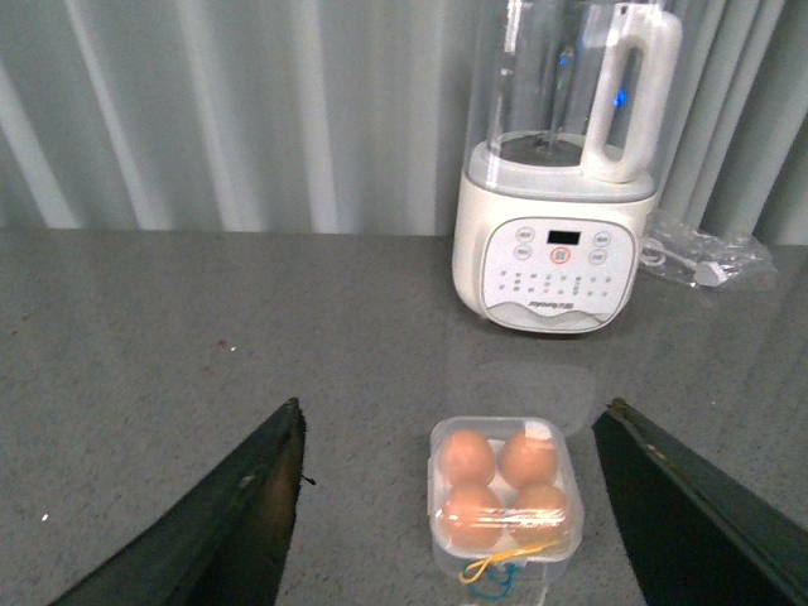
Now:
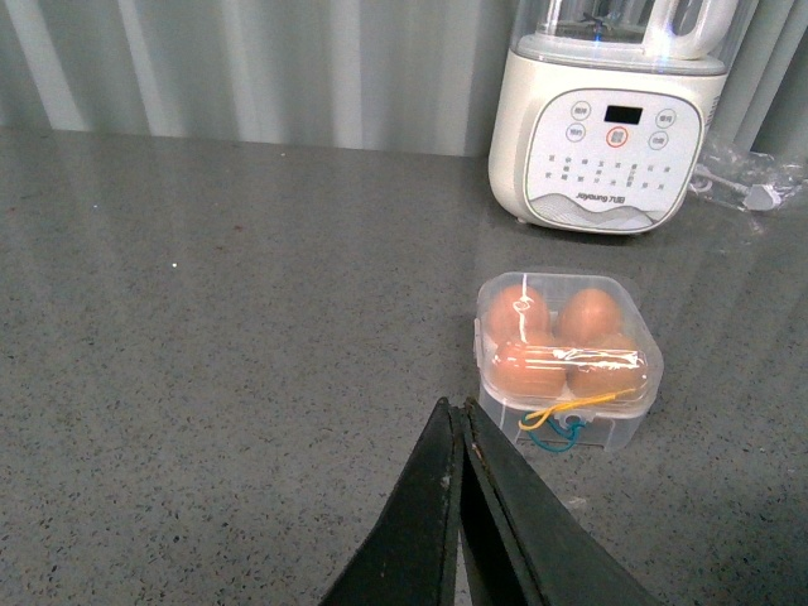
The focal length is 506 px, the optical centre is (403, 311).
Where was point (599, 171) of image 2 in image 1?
[547, 283]
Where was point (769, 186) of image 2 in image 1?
[714, 264]
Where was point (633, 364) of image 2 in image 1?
[554, 522]
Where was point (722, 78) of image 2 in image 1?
[654, 196]
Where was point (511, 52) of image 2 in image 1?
[464, 174]
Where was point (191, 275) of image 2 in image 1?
[180, 404]
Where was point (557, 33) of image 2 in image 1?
[503, 155]
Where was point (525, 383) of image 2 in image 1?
[466, 537]
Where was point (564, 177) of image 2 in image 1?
[516, 288]
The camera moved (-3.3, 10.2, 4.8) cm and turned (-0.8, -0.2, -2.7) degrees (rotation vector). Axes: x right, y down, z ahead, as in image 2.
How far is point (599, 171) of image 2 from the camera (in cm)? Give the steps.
In image 1: (547, 283)
Lens distortion: small
Without the rotation = (547, 283) rotated by (0.8, 0.2, 2.7) degrees = (550, 283)
Parallax in y = 283 - 171 = 112 px
Pixels from centre = 283 - 311 = -28 px
Depth = (focal length * move down - pixels from centre * move ahead) / parallax = (506 * 10.2 - (-28) * 4.8) / 112 = (5161.2 - (-134.4)) / 112 = 5295.6 / 112 = 47.3 cm
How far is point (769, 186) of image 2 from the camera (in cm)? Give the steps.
In image 1: (714, 264)
Lens distortion: small
Without the rotation = (714, 264) rotated by (0.8, 0.2, 2.7) degrees = (719, 272)
Parallax in y = 272 - 186 = 86 px
Pixels from centre = 272 - 311 = -39 px
Depth = (focal length * move down - pixels from centre * move ahead) / parallax = (506 * 10.2 - (-39) * 4.8) / 86 = (5161.2 - (-187.2)) / 86 = 5348.4 / 86 = 62.2 cm
